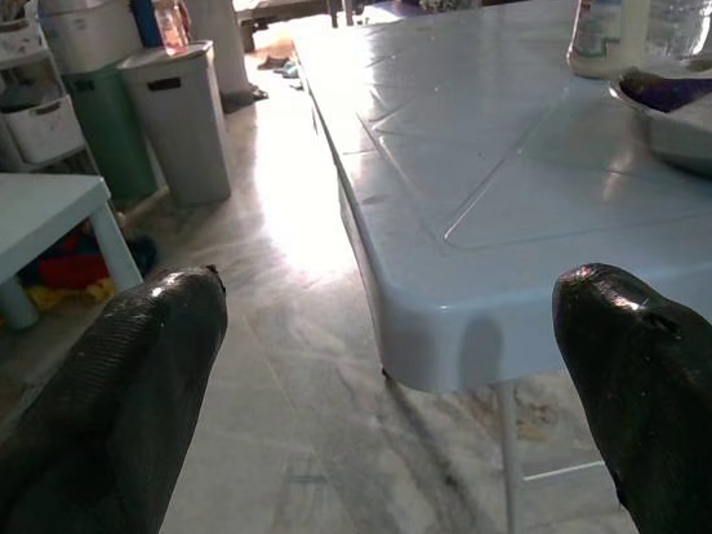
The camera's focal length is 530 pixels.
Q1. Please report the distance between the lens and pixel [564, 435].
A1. around 97.1 cm

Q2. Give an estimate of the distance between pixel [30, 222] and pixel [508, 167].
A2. around 94.1 cm

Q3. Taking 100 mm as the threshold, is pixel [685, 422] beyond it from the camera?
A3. no

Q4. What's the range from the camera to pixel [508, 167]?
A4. around 29.2 cm

